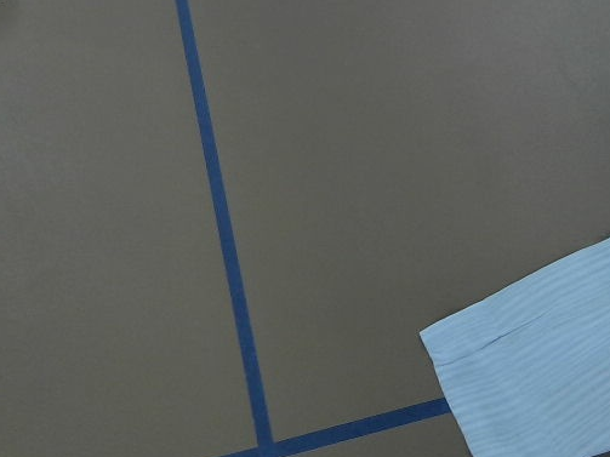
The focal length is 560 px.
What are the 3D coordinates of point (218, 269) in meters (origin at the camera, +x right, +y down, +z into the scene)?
(-0.060, 0.029, 0.401)

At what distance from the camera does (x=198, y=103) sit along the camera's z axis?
1.441ft

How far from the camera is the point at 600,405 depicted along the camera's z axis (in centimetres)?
35.3

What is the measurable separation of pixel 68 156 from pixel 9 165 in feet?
0.148

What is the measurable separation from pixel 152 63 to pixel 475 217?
278mm

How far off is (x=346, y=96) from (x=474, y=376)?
0.224 metres

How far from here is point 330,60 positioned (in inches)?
17.35

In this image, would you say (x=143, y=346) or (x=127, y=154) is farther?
(x=127, y=154)

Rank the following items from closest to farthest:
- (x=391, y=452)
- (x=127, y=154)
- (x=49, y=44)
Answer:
(x=391, y=452) < (x=127, y=154) < (x=49, y=44)

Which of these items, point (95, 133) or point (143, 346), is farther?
point (95, 133)

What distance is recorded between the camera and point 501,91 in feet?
1.384

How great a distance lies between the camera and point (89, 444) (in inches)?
14.81

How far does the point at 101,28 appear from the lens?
465 millimetres

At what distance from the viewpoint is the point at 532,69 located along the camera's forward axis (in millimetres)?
425

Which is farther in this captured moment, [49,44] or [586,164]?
[49,44]

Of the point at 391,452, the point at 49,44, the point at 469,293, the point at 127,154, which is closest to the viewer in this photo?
the point at 391,452

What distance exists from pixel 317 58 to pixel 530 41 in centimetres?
16.9

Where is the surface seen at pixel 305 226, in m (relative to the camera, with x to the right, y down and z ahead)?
(0.000, -0.002, 0.405)

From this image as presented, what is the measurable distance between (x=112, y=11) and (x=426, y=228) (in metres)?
0.312

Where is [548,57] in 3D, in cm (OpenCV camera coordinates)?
(19.0, -13.3, 42.7)

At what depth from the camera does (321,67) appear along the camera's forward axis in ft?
1.442

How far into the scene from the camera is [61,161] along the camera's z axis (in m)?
0.434

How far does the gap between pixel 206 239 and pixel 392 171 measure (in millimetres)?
143
